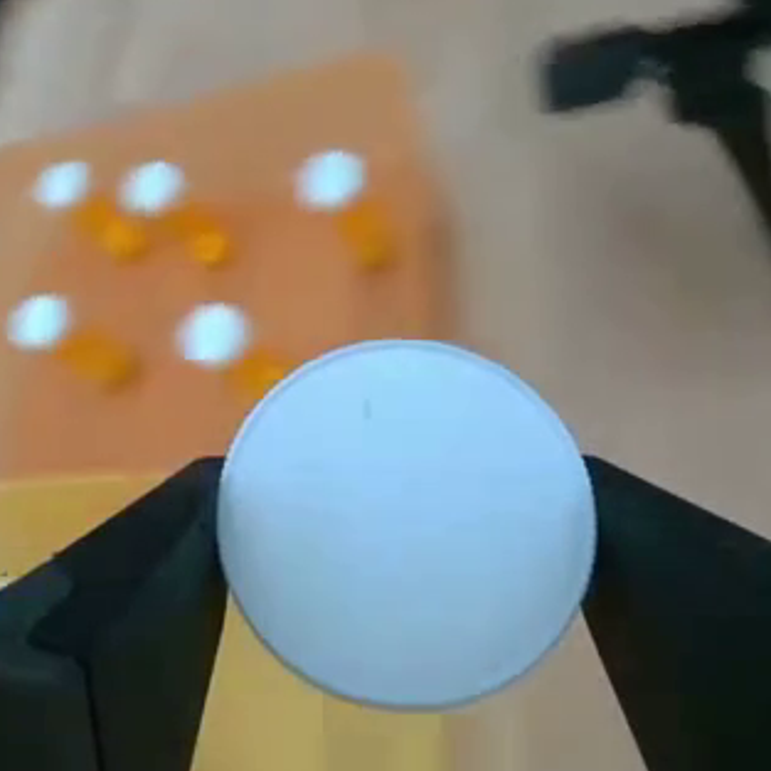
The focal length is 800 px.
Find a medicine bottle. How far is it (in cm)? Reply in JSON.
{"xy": [402, 525], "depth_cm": 9.3}
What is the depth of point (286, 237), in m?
0.401
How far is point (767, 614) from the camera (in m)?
0.064
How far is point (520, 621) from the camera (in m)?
0.089
